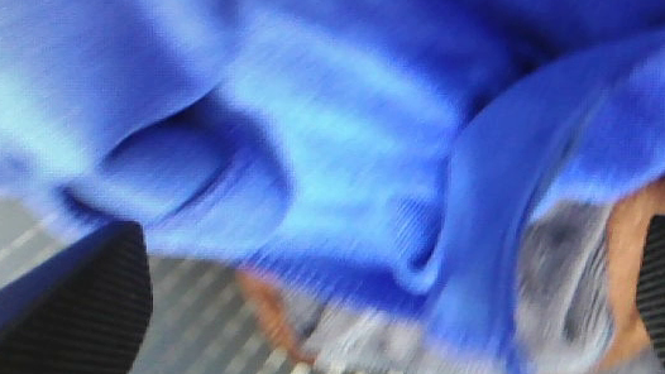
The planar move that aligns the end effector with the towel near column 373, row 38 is 0.2 inches to the left and 1.3 inches up.
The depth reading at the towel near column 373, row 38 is 6.0 inches.
